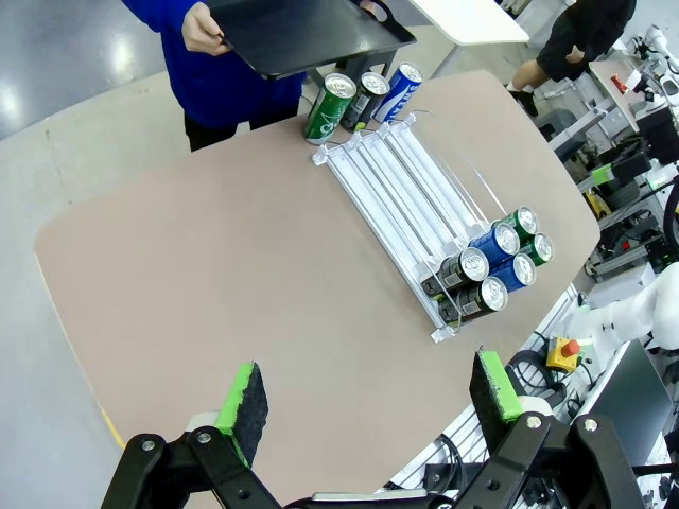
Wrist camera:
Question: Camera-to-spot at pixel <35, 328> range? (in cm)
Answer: 107.3 cm

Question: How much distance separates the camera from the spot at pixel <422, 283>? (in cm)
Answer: 62.7 cm

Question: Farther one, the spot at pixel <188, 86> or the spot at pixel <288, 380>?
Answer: the spot at pixel <188, 86>

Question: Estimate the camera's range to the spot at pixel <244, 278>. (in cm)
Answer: 54.1 cm

